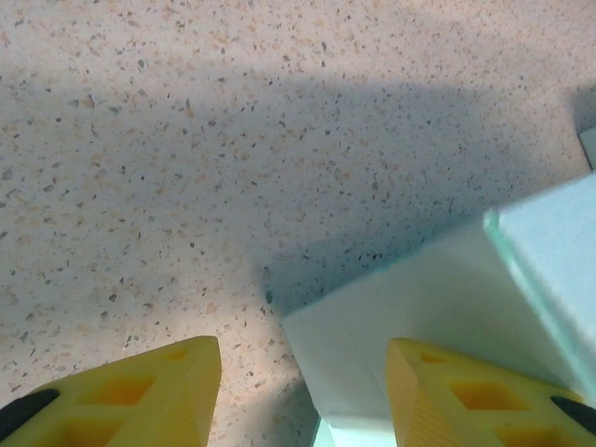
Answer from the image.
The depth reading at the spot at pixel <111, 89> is 155 millimeters.
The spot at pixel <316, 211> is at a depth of 183 millimeters.
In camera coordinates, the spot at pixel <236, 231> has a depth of 165 millimeters.
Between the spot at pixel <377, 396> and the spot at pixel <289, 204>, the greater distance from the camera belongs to the spot at pixel <289, 204>.
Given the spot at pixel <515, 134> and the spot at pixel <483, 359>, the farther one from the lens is the spot at pixel <515, 134>.
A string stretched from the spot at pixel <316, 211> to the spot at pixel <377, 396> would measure 93 millimeters.
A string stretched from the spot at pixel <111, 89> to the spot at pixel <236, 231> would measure 81 millimeters.
